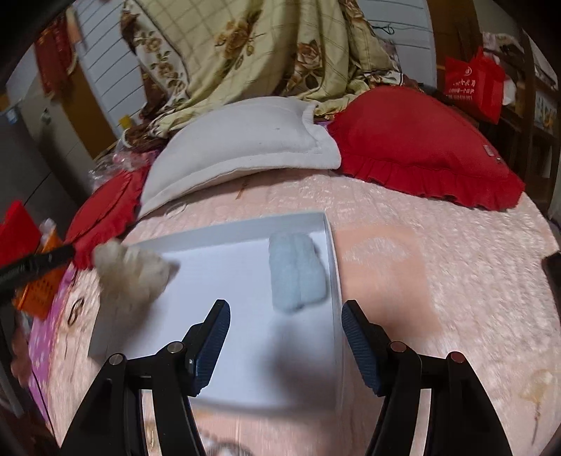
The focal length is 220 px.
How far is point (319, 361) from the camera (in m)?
0.174
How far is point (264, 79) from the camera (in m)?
0.566
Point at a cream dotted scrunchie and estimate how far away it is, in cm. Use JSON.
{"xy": [133, 274], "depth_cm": 23.7}
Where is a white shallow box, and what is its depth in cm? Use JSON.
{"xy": [224, 281], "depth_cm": 25.3}
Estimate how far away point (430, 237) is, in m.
0.218
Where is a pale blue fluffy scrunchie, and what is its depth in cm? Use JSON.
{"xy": [298, 274], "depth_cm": 19.4}
